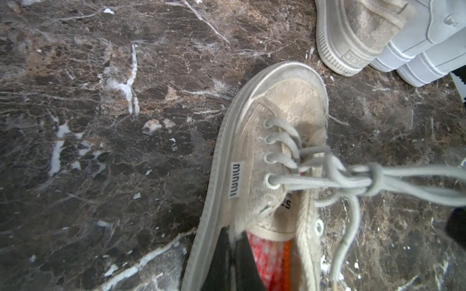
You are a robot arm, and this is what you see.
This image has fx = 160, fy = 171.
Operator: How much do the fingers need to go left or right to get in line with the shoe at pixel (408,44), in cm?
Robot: I need to move sideways to line up with the shoe at pixel (408,44), and the move is 25.6cm to the right.
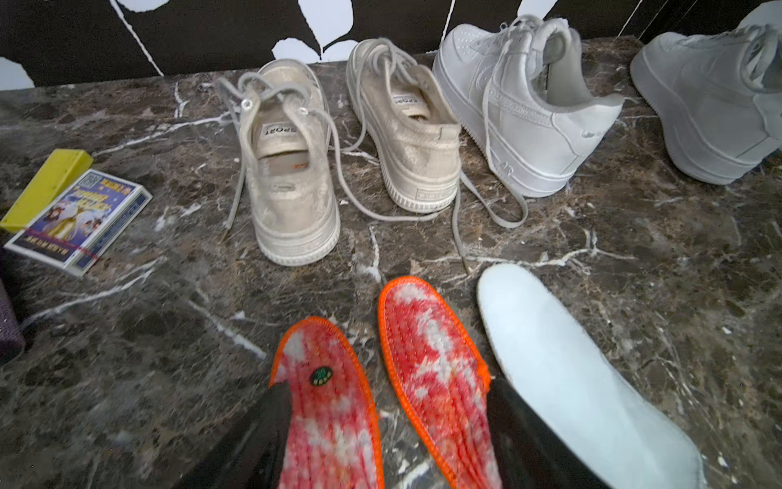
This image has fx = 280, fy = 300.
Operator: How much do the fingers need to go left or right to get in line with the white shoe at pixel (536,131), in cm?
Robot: I need to move sideways to line up with the white shoe at pixel (536,131), and the move is 15.1cm to the right.
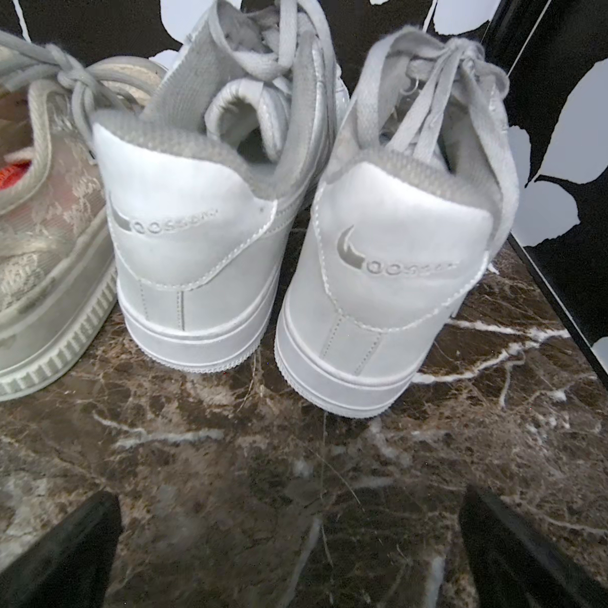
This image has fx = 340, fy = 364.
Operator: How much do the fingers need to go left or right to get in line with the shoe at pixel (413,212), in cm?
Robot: I need to move sideways to line up with the shoe at pixel (413,212), and the move is 3.4cm to the right.
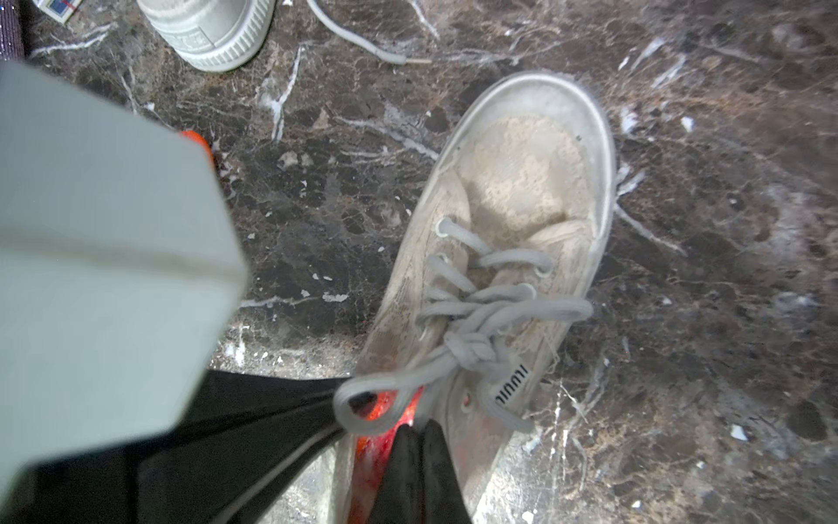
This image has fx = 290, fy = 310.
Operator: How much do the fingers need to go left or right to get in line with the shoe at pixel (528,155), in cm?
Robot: I need to move sideways to line up with the shoe at pixel (528,155), and the move is 5.4cm to the right.
